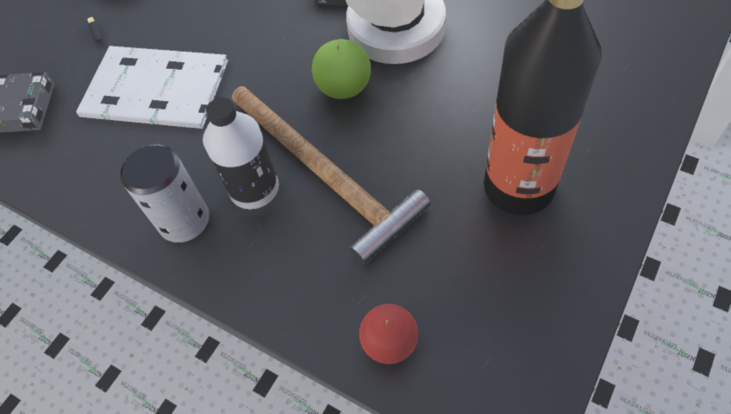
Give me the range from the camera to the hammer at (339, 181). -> 78 centimetres
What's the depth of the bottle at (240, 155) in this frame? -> 70 centimetres
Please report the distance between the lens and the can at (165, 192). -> 69 centimetres
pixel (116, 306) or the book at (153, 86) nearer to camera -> the book at (153, 86)
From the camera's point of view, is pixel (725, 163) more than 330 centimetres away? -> no
